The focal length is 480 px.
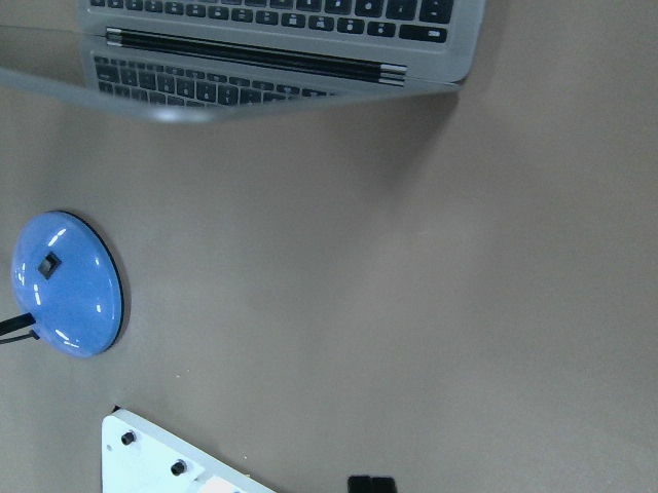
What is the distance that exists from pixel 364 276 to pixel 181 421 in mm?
235

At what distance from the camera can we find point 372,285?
0.31 metres

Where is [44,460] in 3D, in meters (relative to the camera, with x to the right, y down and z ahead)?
(-0.331, 0.251, 0.549)

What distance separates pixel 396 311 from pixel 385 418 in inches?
3.11

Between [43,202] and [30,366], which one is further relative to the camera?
[30,366]

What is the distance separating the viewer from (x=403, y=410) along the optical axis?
1.040 feet

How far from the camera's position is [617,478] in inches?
10.37

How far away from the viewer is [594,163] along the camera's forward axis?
237mm

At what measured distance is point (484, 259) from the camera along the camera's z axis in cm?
27.2

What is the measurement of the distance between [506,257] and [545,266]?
2.1 centimetres

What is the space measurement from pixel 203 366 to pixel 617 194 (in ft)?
1.05

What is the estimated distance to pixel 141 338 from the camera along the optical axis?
424mm

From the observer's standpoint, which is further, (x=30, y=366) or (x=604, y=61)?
(x=30, y=366)

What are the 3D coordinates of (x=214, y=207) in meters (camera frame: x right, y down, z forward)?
(-0.086, -0.028, 0.354)

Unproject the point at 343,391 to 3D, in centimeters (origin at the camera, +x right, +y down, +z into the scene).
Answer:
(1.0, 10.4, 33.6)

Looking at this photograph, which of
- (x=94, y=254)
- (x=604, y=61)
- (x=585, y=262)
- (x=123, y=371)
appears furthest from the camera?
(x=123, y=371)

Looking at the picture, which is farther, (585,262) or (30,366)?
(30,366)

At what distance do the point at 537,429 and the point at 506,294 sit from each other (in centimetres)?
8.4

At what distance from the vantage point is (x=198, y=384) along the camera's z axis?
1.321ft

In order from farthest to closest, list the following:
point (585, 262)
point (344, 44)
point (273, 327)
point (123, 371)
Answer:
point (123, 371) → point (273, 327) → point (344, 44) → point (585, 262)

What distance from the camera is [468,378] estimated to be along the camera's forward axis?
0.956ft

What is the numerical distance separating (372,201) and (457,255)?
60 millimetres

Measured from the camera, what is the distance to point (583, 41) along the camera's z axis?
0.749 feet
